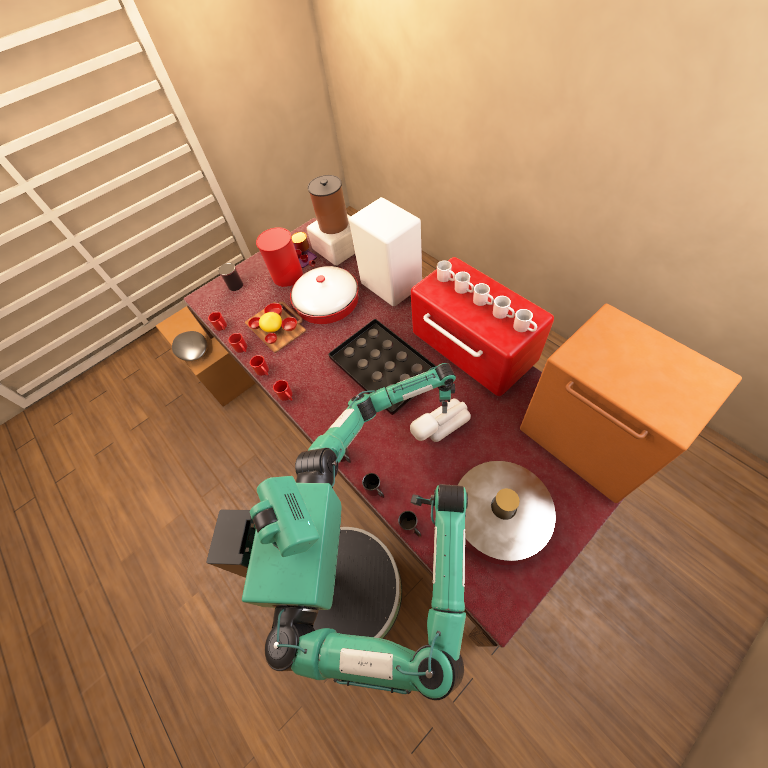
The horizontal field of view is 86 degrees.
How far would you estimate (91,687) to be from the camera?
214.4 cm

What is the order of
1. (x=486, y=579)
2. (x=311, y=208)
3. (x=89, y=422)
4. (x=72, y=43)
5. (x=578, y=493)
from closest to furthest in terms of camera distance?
(x=486, y=579), (x=578, y=493), (x=72, y=43), (x=89, y=422), (x=311, y=208)

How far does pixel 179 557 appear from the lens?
245.7 cm

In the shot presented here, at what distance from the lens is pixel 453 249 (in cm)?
336.5

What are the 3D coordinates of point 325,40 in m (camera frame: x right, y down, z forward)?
(-0.424, -2.490, 2.983)

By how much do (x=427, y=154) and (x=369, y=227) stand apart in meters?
1.293

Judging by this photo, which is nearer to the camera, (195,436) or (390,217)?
(390,217)

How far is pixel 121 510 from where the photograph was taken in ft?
8.702

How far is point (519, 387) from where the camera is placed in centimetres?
199.5

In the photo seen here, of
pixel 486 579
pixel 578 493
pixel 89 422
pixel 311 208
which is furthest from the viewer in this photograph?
pixel 311 208

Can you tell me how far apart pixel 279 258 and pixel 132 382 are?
5.777ft

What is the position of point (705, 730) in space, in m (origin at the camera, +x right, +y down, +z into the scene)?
(1.413, 1.523, 1.809)

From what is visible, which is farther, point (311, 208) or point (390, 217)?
point (311, 208)

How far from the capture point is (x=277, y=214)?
3659mm

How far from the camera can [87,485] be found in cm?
277.2

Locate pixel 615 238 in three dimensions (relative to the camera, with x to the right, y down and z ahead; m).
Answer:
(1.272, -0.799, 2.261)

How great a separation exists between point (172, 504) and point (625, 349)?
8.729 ft

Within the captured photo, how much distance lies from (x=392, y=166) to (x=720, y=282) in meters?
2.384

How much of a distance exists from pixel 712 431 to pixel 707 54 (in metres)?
2.010

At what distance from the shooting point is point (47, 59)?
7.116 feet

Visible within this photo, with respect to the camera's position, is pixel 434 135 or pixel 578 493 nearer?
pixel 578 493

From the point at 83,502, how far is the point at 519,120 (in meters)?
3.542

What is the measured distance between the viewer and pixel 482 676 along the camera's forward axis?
2.009 meters
